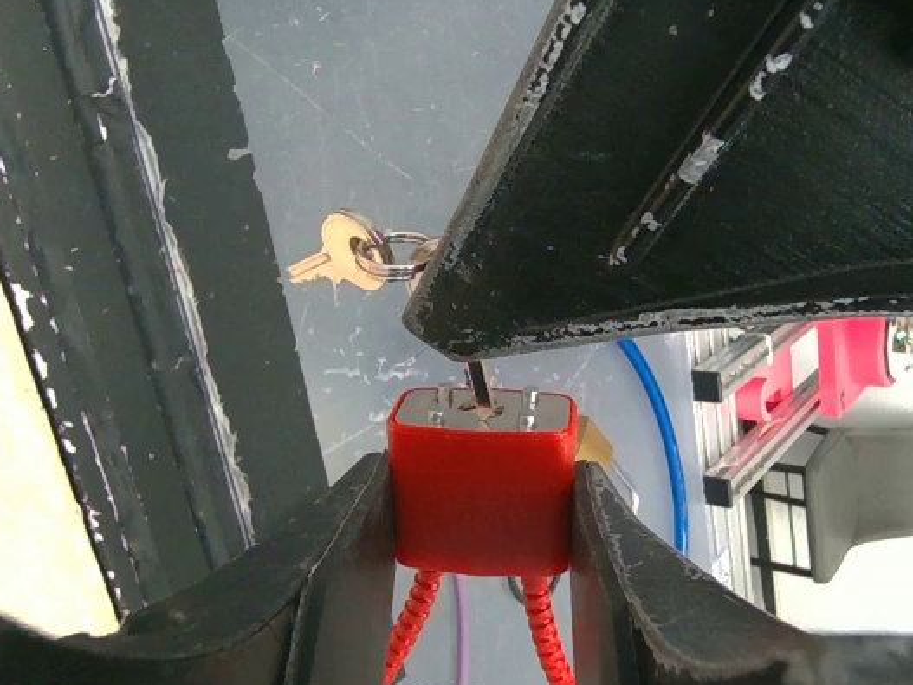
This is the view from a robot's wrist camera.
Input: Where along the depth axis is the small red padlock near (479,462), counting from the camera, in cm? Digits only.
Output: 12.7
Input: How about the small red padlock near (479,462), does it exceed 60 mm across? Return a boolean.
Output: False
